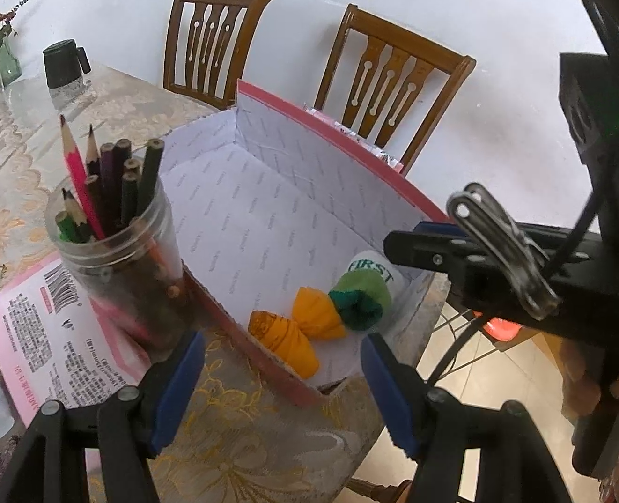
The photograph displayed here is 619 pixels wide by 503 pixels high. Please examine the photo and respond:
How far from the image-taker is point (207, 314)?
21.1 cm

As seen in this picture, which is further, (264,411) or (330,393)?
(264,411)

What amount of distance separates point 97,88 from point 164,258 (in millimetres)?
552

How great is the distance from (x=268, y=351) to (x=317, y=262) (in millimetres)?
118

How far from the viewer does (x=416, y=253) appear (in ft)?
0.465

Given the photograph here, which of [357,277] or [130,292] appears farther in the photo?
[357,277]

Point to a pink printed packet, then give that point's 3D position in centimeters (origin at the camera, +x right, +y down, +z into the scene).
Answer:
[58,330], at (-14.7, 4.6, 11.6)

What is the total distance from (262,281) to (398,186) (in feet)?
0.453

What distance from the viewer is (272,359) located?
15.7 centimetres

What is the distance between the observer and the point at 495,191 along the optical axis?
827 millimetres

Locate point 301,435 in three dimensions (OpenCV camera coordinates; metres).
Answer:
(-0.003, 0.134, 0.178)

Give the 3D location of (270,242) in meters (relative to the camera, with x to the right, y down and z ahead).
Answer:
(-0.035, -0.008, 0.261)

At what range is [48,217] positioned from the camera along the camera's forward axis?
0.085m

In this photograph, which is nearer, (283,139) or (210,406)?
(210,406)

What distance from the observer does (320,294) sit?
21.8 cm

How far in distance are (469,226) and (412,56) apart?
32.62 inches

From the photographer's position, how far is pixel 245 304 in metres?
0.221

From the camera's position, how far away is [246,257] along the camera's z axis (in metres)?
0.246
